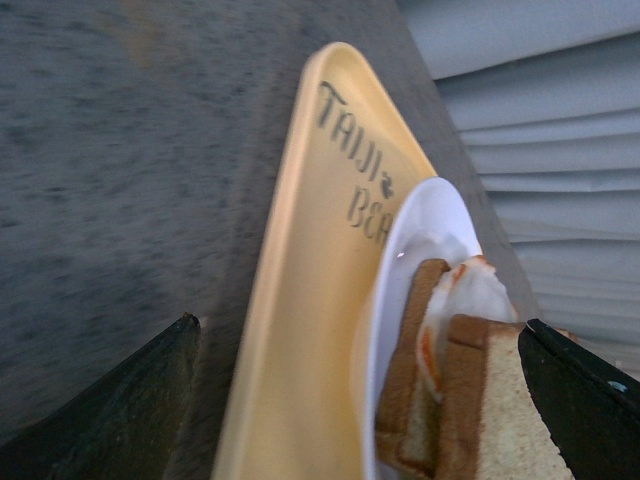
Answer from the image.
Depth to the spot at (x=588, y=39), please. 257 mm
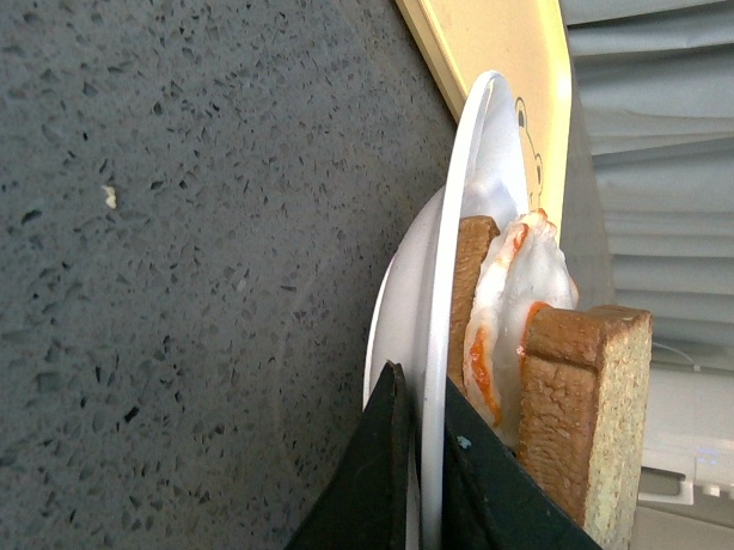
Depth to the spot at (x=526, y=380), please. 125 mm
